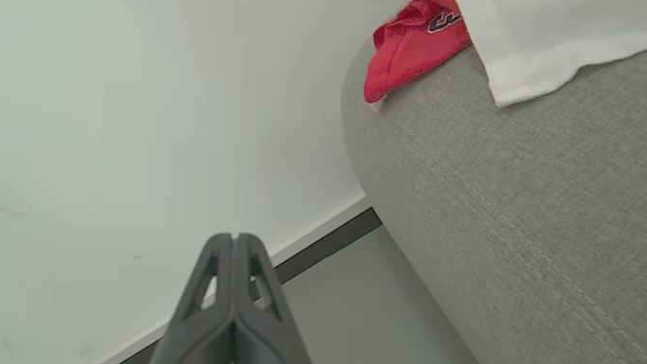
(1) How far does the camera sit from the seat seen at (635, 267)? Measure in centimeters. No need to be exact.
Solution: 20 centimetres
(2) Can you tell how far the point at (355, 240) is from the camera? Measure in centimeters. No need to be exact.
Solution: 77 centimetres
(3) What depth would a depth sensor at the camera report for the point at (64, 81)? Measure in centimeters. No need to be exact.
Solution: 52 centimetres
